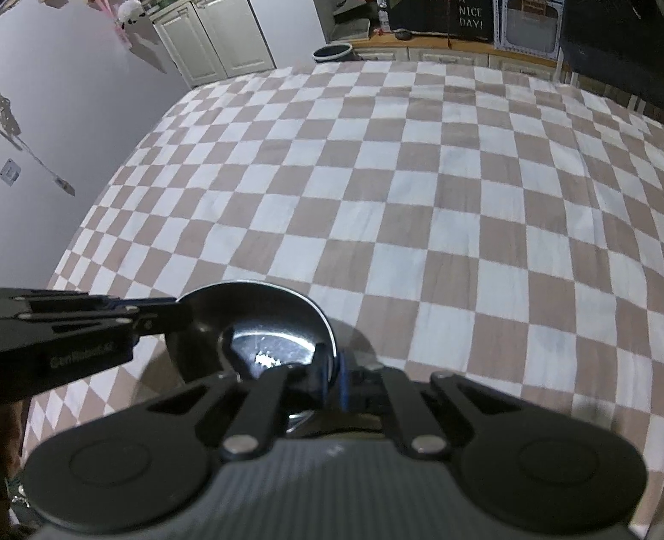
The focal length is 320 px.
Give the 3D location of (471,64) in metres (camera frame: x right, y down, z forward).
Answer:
(0.809, -1.209, 1.457)

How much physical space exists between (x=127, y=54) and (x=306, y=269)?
1.042 m

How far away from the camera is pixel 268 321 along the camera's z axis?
206mm

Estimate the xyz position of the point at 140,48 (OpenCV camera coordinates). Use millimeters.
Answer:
(-639, -747, 725)

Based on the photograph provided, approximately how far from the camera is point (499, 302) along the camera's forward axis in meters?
0.206

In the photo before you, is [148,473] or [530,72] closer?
[148,473]

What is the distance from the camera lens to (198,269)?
0.934 ft

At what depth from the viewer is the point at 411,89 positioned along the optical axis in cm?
35.1

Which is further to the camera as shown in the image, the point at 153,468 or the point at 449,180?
the point at 449,180

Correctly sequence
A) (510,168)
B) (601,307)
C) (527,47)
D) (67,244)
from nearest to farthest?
(601,307) < (510,168) < (67,244) < (527,47)

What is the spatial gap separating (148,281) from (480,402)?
0.324 metres

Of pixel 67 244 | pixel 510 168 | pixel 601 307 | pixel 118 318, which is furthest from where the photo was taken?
pixel 67 244

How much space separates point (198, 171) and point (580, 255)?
423mm

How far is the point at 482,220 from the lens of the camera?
0.792 feet

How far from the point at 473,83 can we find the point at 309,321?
37.0 centimetres

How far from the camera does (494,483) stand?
0.040m

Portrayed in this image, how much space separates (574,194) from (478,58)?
5.761 feet

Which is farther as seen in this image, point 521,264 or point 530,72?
point 530,72

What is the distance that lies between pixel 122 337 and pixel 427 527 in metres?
0.156

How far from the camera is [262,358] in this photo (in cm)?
19.9

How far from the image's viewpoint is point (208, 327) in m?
0.206

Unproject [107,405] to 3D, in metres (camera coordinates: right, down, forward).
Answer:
(-0.222, 0.132, 0.236)

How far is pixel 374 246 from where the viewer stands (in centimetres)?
25.2
